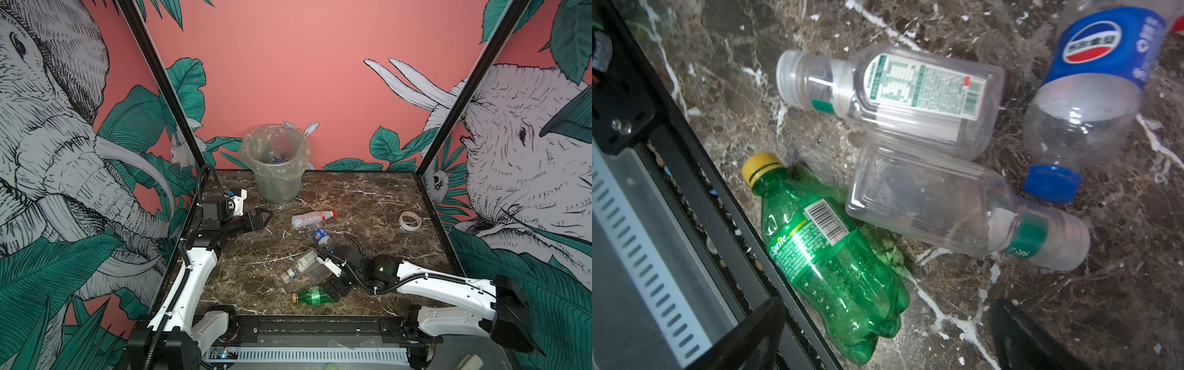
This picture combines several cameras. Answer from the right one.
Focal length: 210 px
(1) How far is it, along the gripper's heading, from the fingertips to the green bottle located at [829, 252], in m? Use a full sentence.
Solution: To be level with the green bottle located at [829, 252], the gripper must still advance 0.044 meters.
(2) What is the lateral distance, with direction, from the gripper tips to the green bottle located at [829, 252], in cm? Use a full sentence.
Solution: The left/right displacement of the green bottle located at [829, 252] relative to the tool tip is 3.5 centimeters left.
